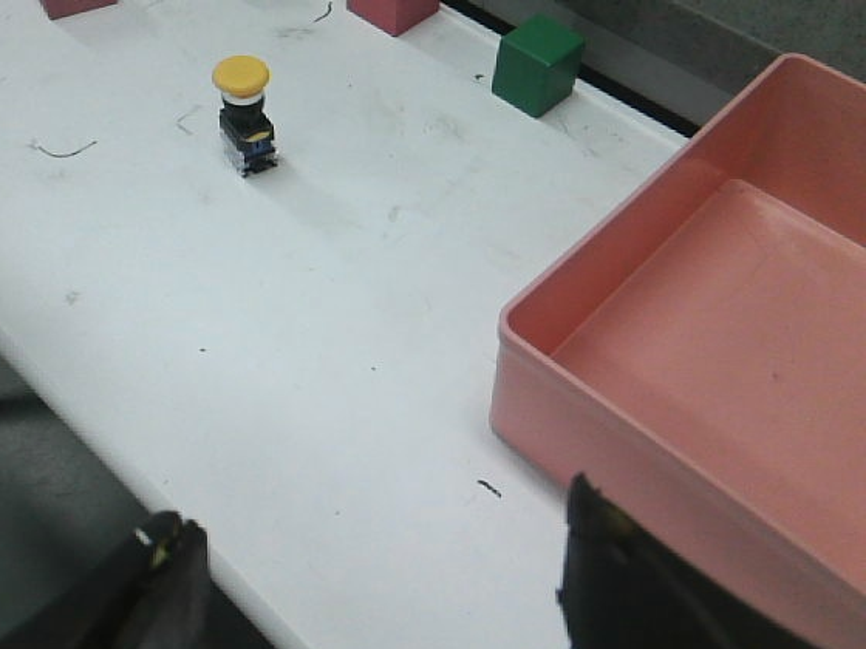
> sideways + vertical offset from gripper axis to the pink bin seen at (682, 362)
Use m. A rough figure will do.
Right by 0.19 m, down by 0.10 m
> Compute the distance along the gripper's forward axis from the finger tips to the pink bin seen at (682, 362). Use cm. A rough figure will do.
35 cm
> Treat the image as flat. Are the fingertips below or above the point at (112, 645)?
Above
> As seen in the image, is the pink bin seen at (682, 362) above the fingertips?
Yes
